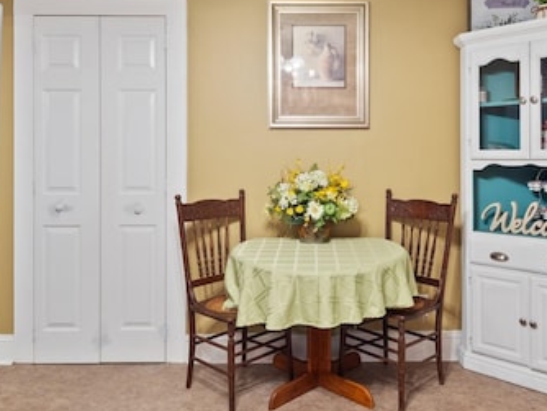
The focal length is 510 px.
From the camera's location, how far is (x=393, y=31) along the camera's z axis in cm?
314

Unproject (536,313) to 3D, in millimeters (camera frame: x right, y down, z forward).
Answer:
(1456, 592, 2765)

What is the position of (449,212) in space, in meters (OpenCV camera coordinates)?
(1.02, 0.03, 2.88)

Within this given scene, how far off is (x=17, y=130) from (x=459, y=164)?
2789mm

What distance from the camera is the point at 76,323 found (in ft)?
11.2

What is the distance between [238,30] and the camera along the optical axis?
10.5 feet

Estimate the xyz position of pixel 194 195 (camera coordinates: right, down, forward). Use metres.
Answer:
(-0.49, -0.07, 3.31)

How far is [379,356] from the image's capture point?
308 cm

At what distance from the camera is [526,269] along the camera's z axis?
278 cm

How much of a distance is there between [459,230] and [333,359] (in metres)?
1.13

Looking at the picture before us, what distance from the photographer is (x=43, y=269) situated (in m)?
3.39

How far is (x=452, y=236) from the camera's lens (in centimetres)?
317

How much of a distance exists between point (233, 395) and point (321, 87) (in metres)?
1.84

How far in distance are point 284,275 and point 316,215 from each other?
495 millimetres

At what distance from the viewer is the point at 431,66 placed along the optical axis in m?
3.14

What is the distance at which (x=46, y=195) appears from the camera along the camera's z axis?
334 cm

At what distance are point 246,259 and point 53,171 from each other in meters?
1.46

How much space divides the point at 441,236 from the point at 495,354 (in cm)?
75
